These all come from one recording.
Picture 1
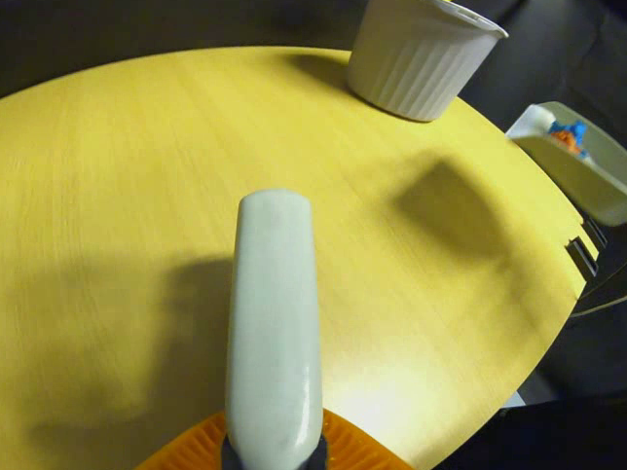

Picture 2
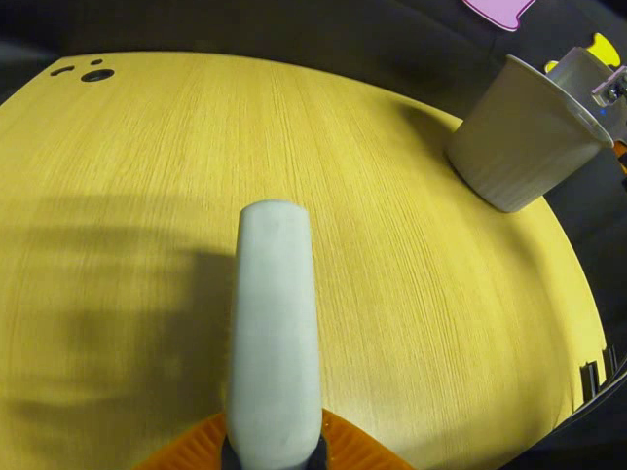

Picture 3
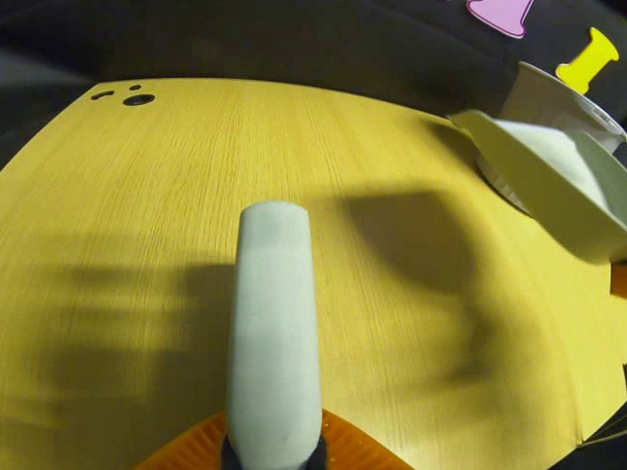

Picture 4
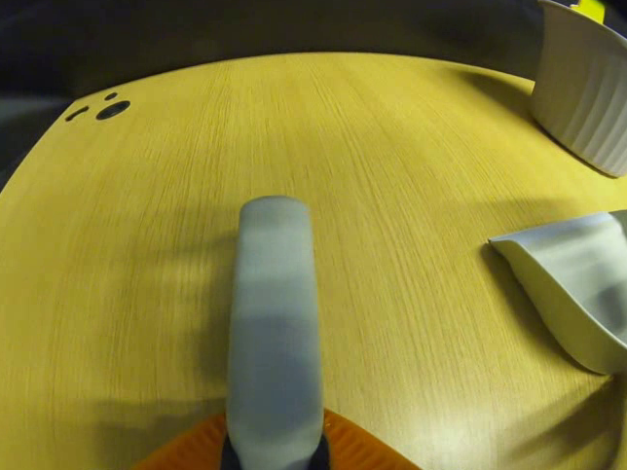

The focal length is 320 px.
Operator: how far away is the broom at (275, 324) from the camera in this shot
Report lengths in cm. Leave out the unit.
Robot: 11.3
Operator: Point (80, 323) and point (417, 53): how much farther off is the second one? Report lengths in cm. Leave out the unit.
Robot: 26.9
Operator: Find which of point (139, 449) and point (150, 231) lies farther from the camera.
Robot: point (150, 231)
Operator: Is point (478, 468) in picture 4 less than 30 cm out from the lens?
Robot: yes
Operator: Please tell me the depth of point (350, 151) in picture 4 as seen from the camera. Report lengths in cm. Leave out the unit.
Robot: 27.0
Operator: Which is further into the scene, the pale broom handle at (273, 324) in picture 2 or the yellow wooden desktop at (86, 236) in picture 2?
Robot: yellow wooden desktop
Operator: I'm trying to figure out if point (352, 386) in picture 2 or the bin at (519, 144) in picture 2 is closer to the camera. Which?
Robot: point (352, 386) in picture 2
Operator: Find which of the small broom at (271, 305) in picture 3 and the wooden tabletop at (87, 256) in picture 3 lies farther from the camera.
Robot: wooden tabletop
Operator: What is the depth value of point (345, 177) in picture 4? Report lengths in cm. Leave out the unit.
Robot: 24.9
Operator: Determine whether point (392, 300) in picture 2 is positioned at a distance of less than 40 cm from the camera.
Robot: yes
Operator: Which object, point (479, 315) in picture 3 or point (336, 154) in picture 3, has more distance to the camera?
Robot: point (336, 154) in picture 3
